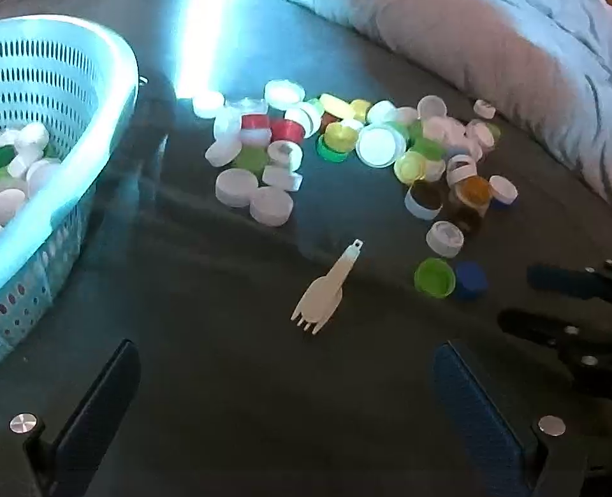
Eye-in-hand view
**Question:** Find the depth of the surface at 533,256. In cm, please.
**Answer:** 31.7 cm

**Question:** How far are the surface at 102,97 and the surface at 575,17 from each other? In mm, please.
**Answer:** 936 mm

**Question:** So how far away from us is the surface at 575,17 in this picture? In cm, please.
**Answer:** 60.2 cm

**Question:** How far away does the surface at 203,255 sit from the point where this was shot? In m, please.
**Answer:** 0.248 m

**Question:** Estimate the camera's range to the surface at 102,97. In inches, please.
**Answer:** 6.6 in

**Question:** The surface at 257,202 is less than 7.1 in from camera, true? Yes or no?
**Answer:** No

